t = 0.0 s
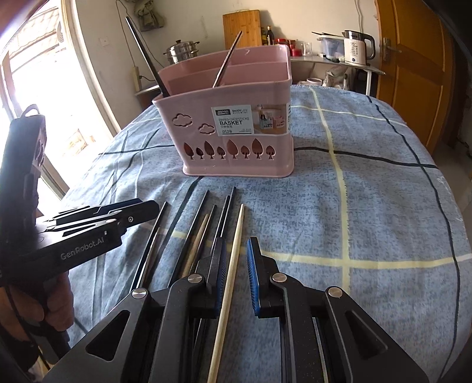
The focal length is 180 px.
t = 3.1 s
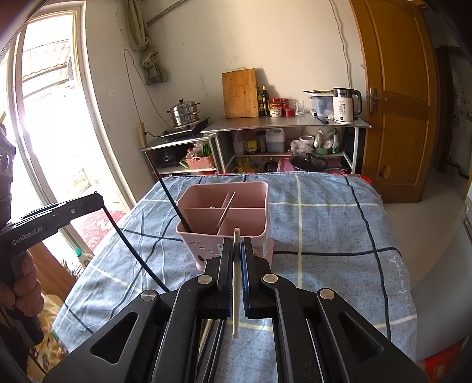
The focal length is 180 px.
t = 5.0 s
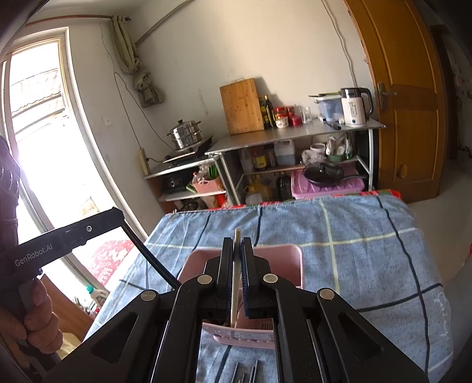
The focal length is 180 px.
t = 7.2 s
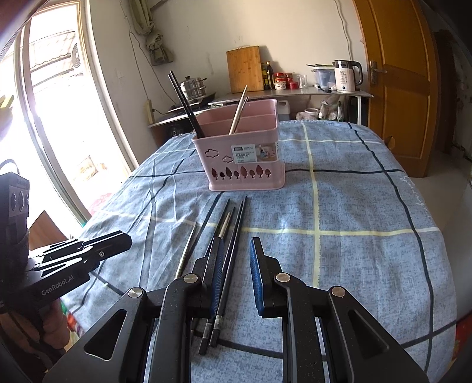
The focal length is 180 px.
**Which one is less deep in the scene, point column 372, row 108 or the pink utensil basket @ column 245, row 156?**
pink utensil basket @ column 245, row 156

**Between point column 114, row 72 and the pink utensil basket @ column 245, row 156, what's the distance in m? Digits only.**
1.556

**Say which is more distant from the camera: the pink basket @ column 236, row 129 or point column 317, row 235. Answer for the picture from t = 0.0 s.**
pink basket @ column 236, row 129

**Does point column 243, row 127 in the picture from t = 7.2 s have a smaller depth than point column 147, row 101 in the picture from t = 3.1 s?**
yes

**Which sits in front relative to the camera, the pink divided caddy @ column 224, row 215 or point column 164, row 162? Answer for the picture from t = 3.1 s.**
pink divided caddy @ column 224, row 215

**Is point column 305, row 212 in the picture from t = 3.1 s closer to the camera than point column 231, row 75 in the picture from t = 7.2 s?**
yes

